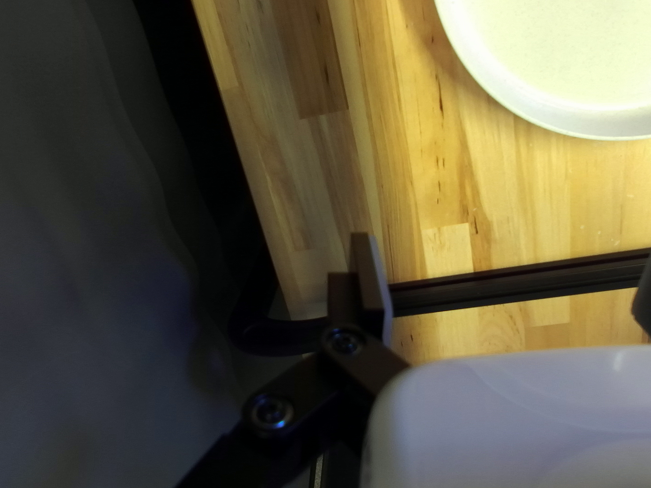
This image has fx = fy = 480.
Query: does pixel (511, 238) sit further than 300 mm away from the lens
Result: yep
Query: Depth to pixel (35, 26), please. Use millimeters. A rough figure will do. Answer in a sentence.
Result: The camera sees pixel (35, 26) at a depth of 315 mm.
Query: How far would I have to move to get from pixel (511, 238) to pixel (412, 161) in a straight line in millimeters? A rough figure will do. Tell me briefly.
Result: Straight-line distance, pixel (511, 238) to pixel (412, 161): 96 mm.
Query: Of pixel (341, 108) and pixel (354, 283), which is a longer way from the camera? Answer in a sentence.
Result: From the camera's viewpoint, the farther of pixel (341, 108) and pixel (354, 283) is pixel (341, 108).
